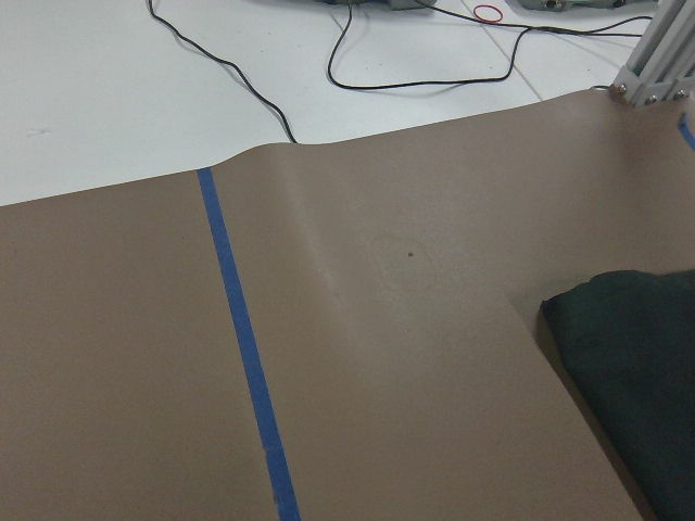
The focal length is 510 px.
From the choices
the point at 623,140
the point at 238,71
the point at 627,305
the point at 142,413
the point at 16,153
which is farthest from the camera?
the point at 238,71

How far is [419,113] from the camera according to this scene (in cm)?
58.6

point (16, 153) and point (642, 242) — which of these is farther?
point (16, 153)

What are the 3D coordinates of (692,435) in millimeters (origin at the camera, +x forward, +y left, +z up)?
(284, -194, -97)

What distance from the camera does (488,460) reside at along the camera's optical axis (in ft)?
0.904

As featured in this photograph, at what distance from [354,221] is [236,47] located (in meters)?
0.389

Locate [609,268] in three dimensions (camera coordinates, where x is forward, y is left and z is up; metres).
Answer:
(0.351, -0.182, -0.004)

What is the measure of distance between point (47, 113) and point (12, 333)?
1.124ft

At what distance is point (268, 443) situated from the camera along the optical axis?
273mm

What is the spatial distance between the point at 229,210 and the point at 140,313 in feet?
0.306

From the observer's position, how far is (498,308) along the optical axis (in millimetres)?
329

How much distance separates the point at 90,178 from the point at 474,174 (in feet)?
1.207

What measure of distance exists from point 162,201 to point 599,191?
0.327 meters

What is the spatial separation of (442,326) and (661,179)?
23.4 cm

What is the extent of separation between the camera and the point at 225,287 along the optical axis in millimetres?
323

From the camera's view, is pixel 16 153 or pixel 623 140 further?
pixel 16 153

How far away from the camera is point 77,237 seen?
1.104ft

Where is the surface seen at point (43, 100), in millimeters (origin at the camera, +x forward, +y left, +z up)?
(554, 335, 180)

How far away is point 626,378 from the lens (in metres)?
0.298

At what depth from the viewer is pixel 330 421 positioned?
0.282 metres

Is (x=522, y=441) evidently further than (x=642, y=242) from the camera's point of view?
No

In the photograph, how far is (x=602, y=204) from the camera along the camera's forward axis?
0.383 m

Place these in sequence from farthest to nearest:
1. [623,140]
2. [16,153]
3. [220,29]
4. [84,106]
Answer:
1. [220,29]
2. [84,106]
3. [16,153]
4. [623,140]
